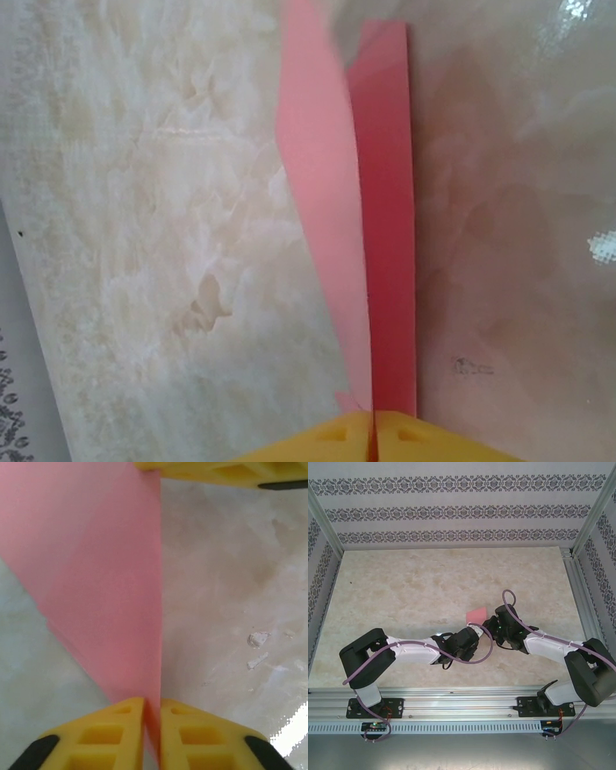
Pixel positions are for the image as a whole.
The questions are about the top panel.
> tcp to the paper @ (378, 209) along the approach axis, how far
0.067 m or so.
